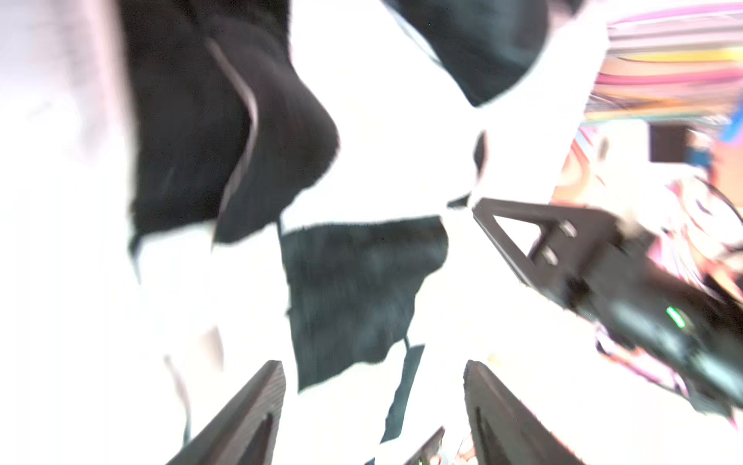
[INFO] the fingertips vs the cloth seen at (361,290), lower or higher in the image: lower
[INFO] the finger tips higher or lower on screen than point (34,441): higher
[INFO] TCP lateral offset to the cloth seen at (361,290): left by 0.3 in
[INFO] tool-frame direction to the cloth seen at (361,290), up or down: down
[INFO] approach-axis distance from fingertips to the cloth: 4.0 in
